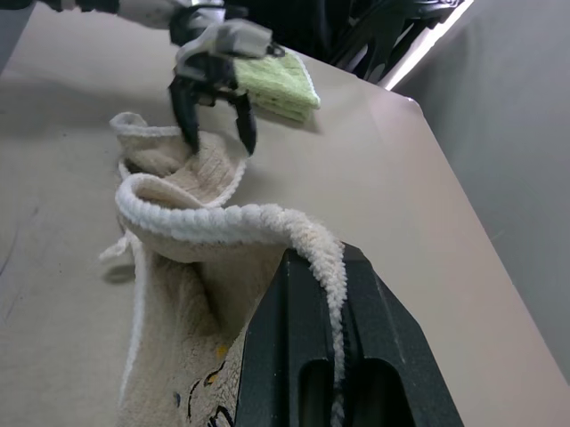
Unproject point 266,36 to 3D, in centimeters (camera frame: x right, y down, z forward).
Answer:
(-1.3, -16.3, 32.0)

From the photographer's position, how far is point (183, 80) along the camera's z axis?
13.94 inches

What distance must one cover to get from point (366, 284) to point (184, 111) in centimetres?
33.2

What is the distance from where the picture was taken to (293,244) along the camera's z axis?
0.079 meters

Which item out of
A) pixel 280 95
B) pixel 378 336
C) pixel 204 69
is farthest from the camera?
pixel 280 95

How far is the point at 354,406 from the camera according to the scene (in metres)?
0.063

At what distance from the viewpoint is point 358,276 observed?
0.230 ft

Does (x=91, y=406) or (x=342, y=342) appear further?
(x=91, y=406)

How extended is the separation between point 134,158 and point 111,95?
12.0cm

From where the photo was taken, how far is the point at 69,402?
24.0 cm

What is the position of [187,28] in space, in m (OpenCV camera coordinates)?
(-0.100, -0.198, 0.372)

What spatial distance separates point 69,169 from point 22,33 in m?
0.212

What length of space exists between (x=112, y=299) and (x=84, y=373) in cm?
5.7

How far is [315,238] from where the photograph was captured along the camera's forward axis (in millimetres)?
76

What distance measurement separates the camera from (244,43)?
0.316m

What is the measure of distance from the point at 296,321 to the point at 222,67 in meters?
0.356

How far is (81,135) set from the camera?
1.210 feet

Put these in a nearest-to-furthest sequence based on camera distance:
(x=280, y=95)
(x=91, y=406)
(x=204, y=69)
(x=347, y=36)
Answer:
(x=91, y=406), (x=204, y=69), (x=280, y=95), (x=347, y=36)

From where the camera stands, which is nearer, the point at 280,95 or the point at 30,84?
the point at 30,84

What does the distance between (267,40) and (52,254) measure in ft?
0.865

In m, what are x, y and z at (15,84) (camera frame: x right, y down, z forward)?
(-0.282, -0.139, 0.369)

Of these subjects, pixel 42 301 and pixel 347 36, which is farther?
pixel 347 36

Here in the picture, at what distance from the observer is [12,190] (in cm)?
30.2
